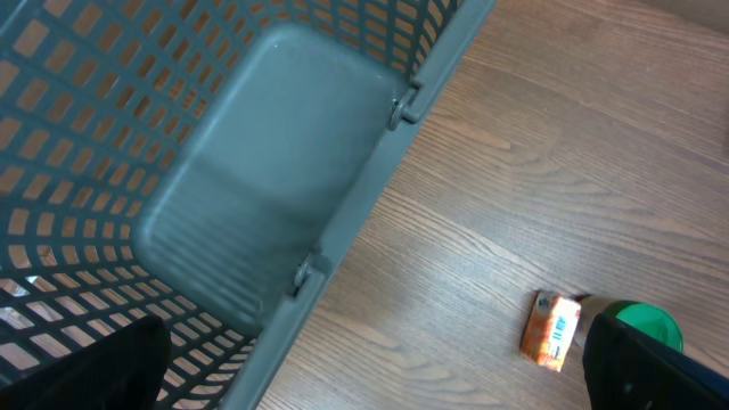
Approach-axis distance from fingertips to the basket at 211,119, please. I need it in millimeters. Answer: Roughly 400 millimeters.
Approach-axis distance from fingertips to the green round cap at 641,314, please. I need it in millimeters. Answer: Roughly 199 millimeters.
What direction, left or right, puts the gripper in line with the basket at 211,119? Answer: Left.
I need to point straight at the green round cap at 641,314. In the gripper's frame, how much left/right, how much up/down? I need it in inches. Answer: 10 inches right, 7 inches down.
